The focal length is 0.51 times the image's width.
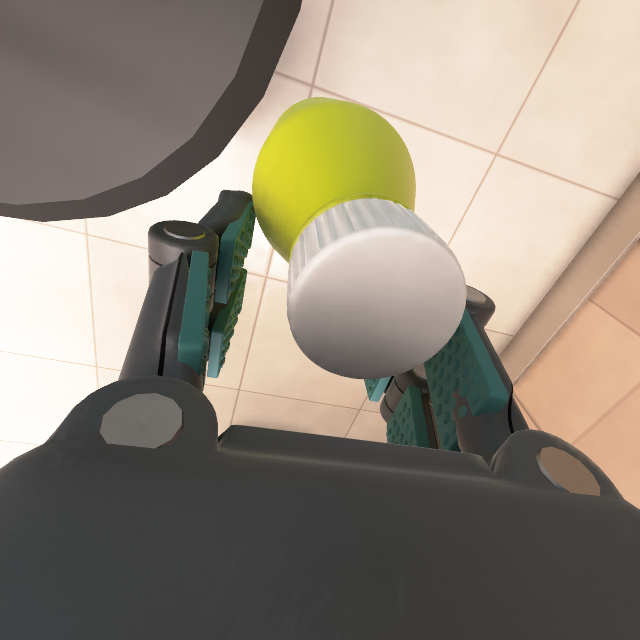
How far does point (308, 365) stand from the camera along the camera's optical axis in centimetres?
79.8

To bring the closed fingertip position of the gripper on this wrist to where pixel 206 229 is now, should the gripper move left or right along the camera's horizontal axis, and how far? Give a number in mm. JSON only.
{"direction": "left", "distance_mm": 25}

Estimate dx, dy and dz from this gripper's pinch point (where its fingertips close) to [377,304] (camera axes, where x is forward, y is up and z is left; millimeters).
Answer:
(-75, -9, -12)

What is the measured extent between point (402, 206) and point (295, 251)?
0.02m

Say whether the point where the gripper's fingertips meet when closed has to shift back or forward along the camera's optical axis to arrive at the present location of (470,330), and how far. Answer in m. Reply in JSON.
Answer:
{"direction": "back", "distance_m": 0.050}

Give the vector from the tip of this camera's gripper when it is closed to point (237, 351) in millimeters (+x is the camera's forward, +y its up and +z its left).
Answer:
(632, -82, 182)

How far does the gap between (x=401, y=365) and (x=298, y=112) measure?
8.3 centimetres

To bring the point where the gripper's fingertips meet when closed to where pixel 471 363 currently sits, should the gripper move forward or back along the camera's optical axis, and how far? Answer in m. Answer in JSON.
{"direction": "back", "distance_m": 0.058}

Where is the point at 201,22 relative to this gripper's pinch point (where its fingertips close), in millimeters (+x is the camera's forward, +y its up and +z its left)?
(79, 172, 70)

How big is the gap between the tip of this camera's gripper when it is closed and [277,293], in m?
0.56

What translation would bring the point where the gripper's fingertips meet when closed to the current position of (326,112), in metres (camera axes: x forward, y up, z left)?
(-0.034, 0.047, -0.005)

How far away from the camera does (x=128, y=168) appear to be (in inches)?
9.88

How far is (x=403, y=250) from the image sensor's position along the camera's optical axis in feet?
0.16

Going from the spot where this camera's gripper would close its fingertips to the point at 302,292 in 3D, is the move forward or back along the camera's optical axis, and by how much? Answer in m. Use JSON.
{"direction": "back", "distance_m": 0.077}

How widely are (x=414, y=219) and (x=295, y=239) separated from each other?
2.3cm

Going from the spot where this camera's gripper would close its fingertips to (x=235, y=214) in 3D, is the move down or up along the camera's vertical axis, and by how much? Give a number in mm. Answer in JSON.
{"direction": "up", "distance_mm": 20}

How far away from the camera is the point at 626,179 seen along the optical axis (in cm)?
59.9

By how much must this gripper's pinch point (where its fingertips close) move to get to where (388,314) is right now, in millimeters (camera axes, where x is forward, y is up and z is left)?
(-74, -10, -14)

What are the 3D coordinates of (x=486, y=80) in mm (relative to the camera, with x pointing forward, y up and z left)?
(503, 356, -248)

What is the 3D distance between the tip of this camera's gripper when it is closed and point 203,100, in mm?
188
